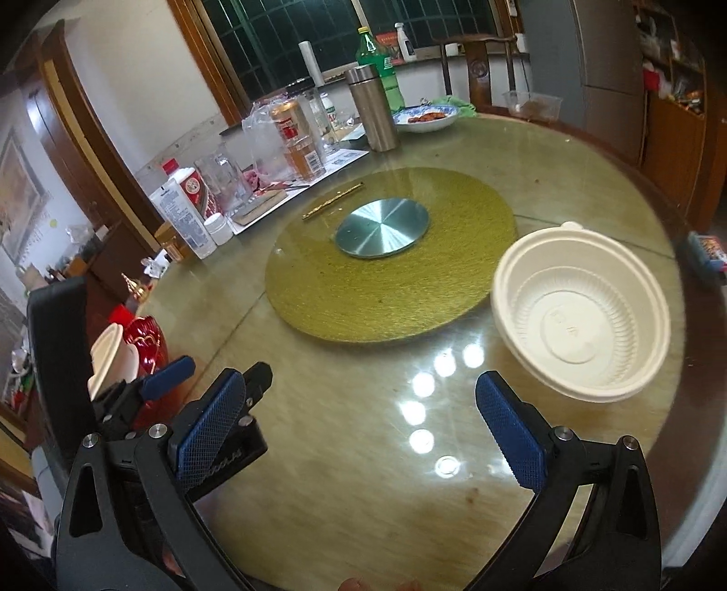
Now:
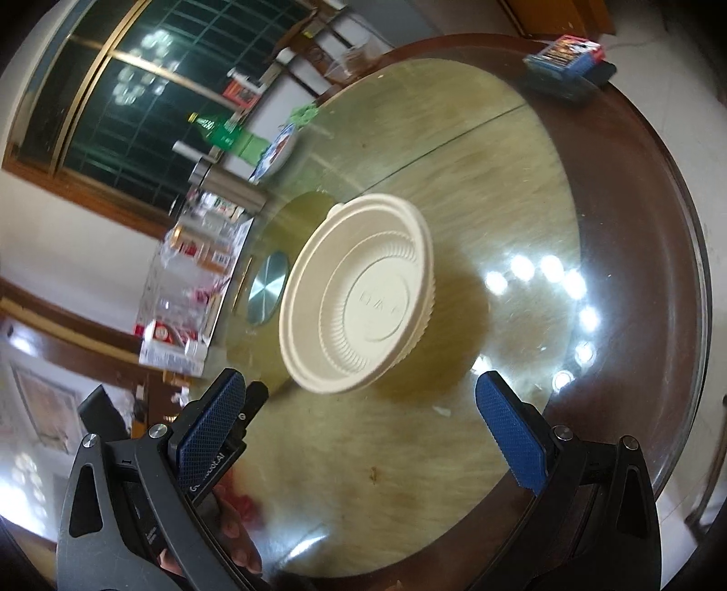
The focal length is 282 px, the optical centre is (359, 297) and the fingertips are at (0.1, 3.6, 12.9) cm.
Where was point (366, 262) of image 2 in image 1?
[568, 286]
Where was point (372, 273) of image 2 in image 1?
[571, 300]
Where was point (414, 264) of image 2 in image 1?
[611, 324]
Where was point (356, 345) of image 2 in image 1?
[535, 347]
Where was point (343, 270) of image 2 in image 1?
[546, 275]
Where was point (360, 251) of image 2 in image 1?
[568, 273]
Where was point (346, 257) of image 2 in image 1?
[557, 268]
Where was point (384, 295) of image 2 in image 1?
[579, 326]
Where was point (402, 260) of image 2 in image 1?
[603, 313]
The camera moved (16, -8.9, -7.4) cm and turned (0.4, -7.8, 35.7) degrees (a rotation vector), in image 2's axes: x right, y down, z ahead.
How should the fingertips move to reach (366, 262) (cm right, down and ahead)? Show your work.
Same point in image 1: (568, 286)
Lens distortion: too large to triangulate
Depth ~ 25.1 cm
Right of the camera = (x - centre x) * depth / focal length = (366 - 359) * 25.1 / 282 = 0.6 cm
Down from the camera = (y - centre y) * depth / focal length = (262 - 297) * 25.1 / 282 = -3.1 cm
From the fingertips = (right, down, depth) - fingertips = (0.6, -3.1, 25.1) - (0.1, 3.6, 12.9) = (0.5, -6.7, 12.2) cm
Would the fingertips close on that exact spot? no
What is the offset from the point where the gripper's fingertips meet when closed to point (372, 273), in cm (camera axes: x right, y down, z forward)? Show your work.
Same point in image 1: (571, 300)
Lens distortion: too large to triangulate
Depth ~ 24.5 cm
Right of the camera = (x - centre x) * depth / focal length = (372 - 359) * 24.5 / 282 = 1.1 cm
Down from the camera = (y - centre y) * depth / focal length = (273 - 297) * 24.5 / 282 = -2.1 cm
From the fingertips = (right, down, depth) - fingertips = (1.1, -2.1, 24.5) - (0.1, 3.6, 12.9) = (1.0, -5.7, 11.6) cm
Would the fingertips close on that exact spot? no
